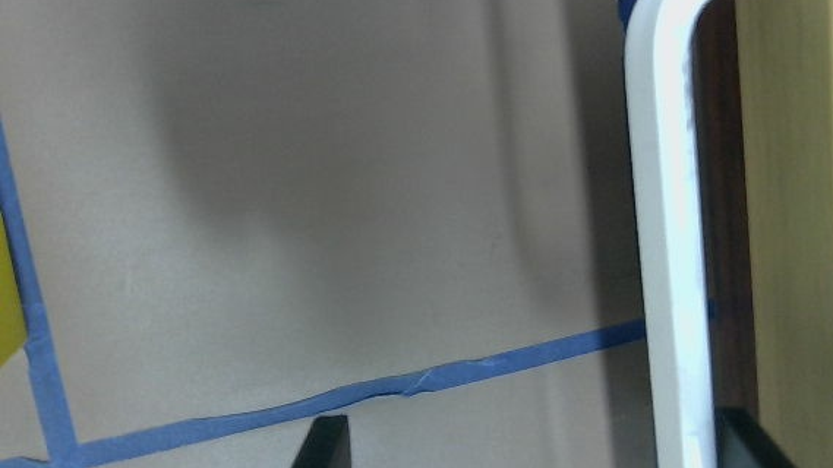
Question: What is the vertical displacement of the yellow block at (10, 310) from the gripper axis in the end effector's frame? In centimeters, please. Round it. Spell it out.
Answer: up by one centimetre

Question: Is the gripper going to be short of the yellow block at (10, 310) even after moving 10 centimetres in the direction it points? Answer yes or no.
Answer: no

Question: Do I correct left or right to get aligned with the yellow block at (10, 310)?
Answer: left

